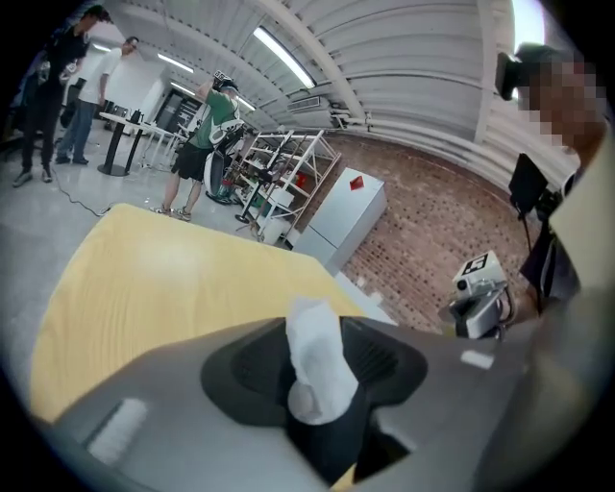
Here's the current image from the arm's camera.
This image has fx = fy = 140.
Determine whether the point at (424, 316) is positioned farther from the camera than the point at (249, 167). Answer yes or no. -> no
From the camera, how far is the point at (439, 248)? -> approx. 1.33 meters
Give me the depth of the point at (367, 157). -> approx. 2.09 meters
